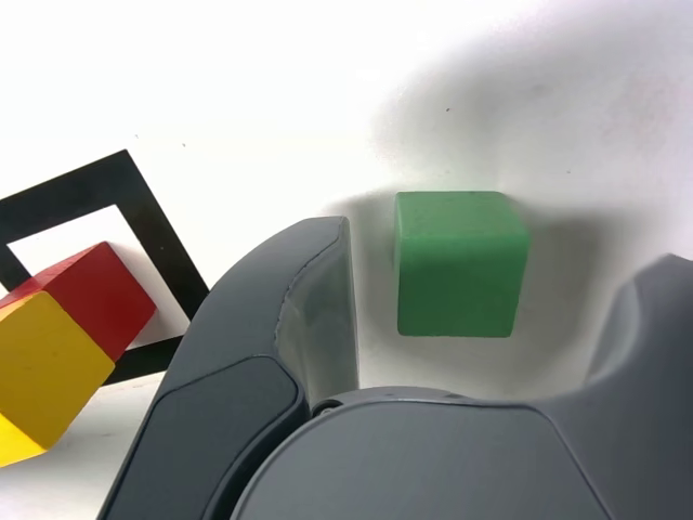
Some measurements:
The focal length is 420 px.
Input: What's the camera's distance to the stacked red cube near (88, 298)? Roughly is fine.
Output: About 0.17 meters
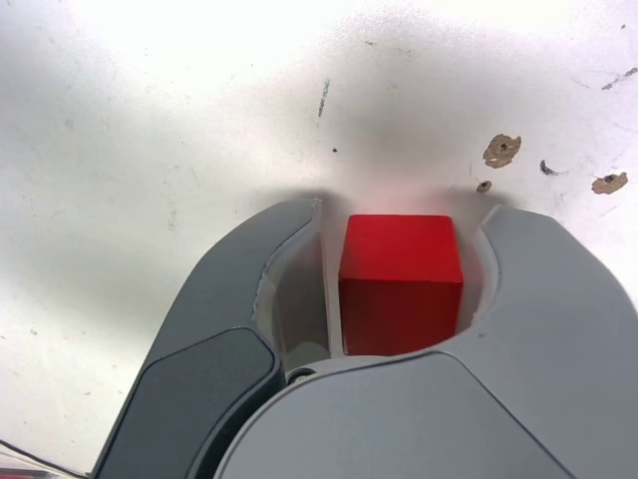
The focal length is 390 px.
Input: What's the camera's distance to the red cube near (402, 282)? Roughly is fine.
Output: About 0.12 meters
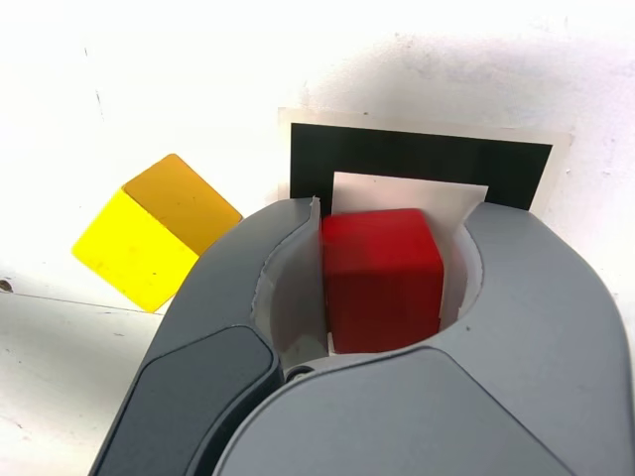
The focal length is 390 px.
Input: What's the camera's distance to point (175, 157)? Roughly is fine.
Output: About 0.16 meters
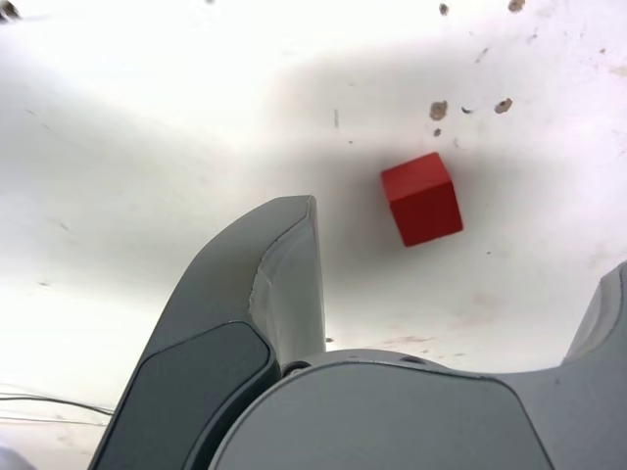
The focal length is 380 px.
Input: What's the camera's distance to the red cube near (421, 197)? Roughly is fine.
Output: About 0.23 meters
